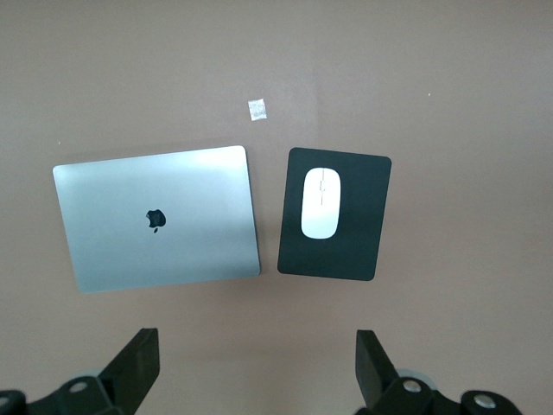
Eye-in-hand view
### Checking: how far is the grey laptop at 155,216 from my camera right now (mm)?
528

### Compute the norm of the vector from the spot at pixel 158,294 to the mouse at 320,203. Measure in mm.
311

### distance from camera to the spot at pixel 479,173 (mm)?
532

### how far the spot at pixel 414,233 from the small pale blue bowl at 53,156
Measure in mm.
Not in frame

